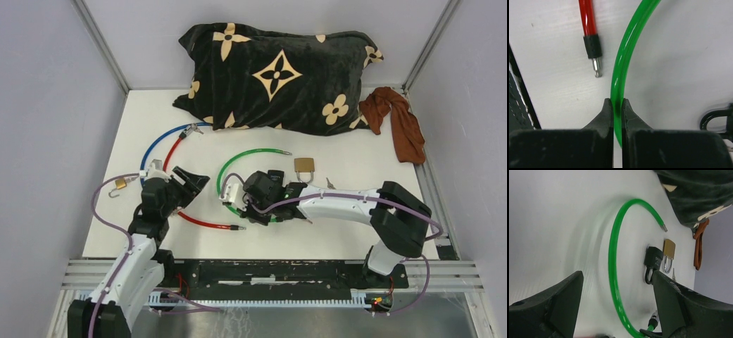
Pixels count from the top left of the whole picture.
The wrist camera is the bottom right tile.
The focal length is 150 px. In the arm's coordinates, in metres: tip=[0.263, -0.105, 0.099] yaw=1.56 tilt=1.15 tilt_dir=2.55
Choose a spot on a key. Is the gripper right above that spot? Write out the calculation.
Key: at (673, 274)
Spot straight below the gripper: (566, 267)
Offset right in the image ≈ 0.413 m
Offset up in the image ≈ -0.057 m
Image right, in the arm's axes = (cos(yaw), sin(yaw)) = (cos(1.56), sin(1.56)) = (0.011, 1.000)
Image up, in the arm's axes = (-sin(yaw), cos(yaw)) = (-1.000, 0.011)
Move = offset right * image right + offset up * image up = 0.413 * (0.011, 1.000) + (-0.057) * (-1.000, 0.011) = (0.062, 0.412) m
Target = tip + move = (0.263, -0.105) + (0.062, 0.412) = (0.325, 0.307) m
Distance to move = sqrt(0.062^2 + 0.412^2) = 0.417 m
Lined up (within 0.02 m)? 0.417 >= 0.02, so no
